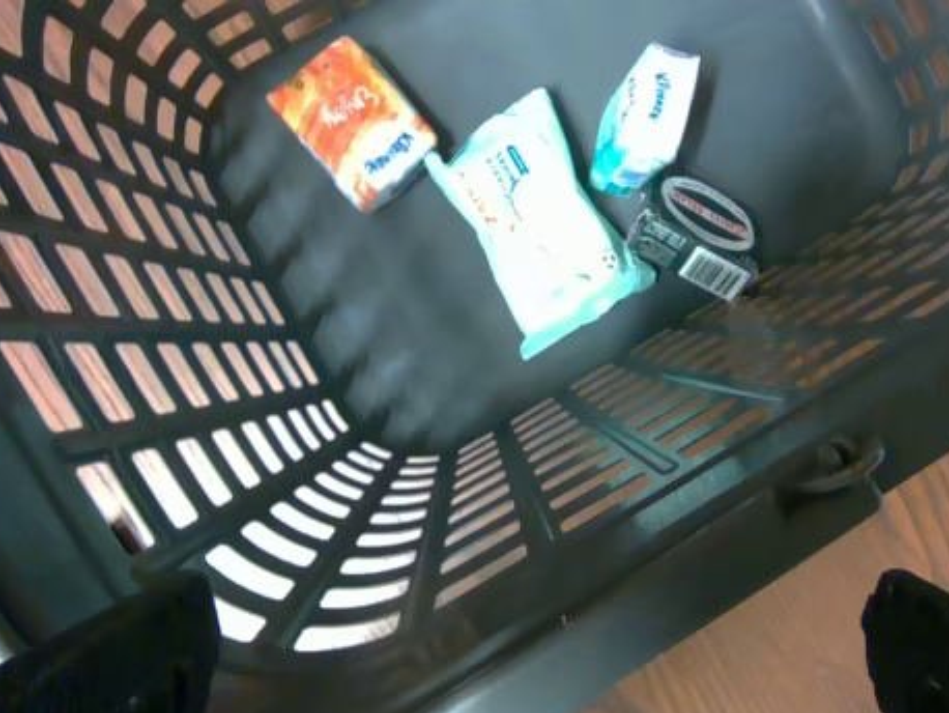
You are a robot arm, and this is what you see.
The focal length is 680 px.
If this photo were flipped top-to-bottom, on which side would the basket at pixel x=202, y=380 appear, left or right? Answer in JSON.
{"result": "left"}
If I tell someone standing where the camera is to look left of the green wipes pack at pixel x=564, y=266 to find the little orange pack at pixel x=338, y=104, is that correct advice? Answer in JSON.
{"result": "yes"}
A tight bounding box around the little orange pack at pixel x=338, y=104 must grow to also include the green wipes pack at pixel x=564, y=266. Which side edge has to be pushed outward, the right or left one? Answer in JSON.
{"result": "right"}
